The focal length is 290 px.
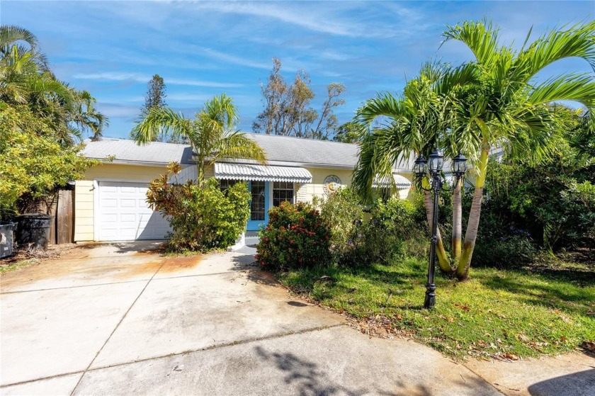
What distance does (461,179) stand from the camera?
246 inches

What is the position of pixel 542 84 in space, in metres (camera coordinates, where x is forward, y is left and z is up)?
(5.51, -4.59, 2.12)

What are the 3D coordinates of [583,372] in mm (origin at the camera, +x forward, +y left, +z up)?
(3352, -3253, -1983)

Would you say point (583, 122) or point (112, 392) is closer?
point (112, 392)

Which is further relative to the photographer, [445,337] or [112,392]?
[445,337]

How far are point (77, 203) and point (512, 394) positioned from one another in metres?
13.6

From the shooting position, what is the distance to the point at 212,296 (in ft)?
18.6

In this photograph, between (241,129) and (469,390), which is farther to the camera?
(241,129)

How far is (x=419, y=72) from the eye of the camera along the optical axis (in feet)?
20.3

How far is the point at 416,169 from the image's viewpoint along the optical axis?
6309 mm

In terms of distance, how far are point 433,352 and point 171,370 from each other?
3153mm

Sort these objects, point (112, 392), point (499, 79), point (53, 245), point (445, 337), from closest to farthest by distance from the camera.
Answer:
point (112, 392) < point (445, 337) < point (499, 79) < point (53, 245)

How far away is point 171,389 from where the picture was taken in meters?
2.96

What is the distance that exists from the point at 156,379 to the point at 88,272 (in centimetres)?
553

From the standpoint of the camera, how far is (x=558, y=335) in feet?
13.5

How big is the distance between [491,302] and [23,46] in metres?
21.0

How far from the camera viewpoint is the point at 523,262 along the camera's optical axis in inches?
323

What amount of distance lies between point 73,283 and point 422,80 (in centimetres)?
847

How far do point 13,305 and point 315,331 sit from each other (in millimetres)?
5287

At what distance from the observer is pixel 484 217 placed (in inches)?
358

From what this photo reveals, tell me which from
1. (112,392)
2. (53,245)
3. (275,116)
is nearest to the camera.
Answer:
(112,392)

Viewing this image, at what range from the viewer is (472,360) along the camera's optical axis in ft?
11.6

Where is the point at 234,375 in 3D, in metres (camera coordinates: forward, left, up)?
(3.20, 0.68, -1.93)
